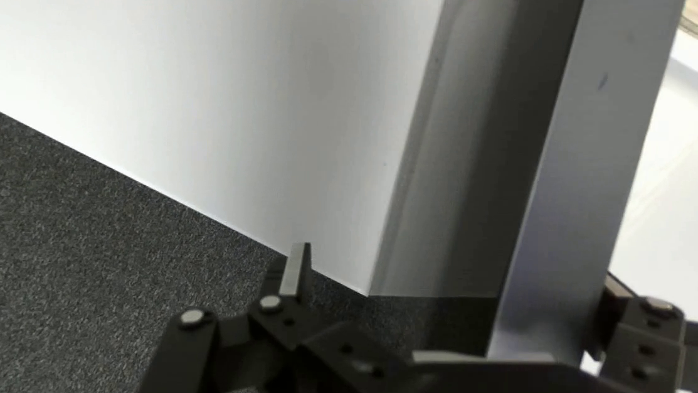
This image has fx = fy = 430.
From the look of it, pixel [207, 100] is 36.4 centimeters from the camera.
From the look of it, pixel [379, 113] is 37.0 centimeters from the camera.
From the look of it, pixel [130, 257] is 128.3 centimeters from the camera.
From the look of it, pixel [392, 376] is 8.2 centimeters from the camera.
